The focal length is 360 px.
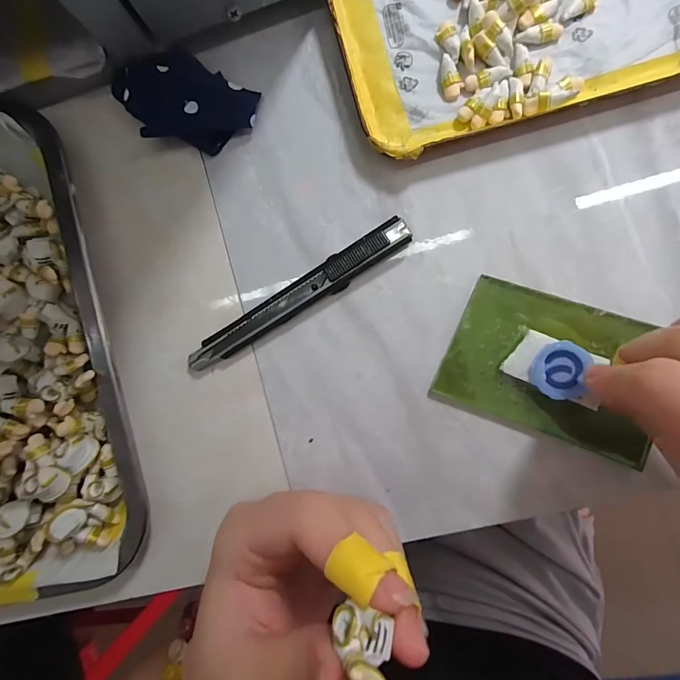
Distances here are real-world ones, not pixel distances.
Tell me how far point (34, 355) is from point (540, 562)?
0.42 m

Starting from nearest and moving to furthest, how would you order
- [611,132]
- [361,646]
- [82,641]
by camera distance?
[361,646] < [611,132] < [82,641]

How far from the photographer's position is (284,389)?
0.20m

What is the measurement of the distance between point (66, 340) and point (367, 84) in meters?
0.21

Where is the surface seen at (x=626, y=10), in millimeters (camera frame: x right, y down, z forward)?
(137, -159, 169)

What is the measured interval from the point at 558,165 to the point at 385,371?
0.442 feet

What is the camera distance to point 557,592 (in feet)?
1.11

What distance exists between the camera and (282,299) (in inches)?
7.45

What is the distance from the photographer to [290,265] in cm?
19.6

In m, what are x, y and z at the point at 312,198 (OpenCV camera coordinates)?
(-0.015, -0.076, 0.190)

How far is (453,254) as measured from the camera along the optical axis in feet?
0.62

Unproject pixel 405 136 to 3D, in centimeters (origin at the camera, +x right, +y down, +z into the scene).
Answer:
(3.4, -10.6, 18.2)

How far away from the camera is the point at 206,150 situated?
0.19 metres

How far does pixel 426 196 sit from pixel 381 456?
0.14 m

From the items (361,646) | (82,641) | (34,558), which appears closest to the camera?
(361,646)

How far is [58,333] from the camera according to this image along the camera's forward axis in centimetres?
18.8

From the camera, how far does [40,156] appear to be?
0.18 m

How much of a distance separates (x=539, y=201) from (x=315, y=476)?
0.18m

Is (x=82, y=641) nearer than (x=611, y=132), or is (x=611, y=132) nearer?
(x=611, y=132)

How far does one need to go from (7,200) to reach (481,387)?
26.6 cm

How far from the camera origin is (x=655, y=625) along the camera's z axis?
948 millimetres

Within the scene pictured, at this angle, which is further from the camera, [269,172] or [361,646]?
[269,172]

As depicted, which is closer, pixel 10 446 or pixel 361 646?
pixel 361 646
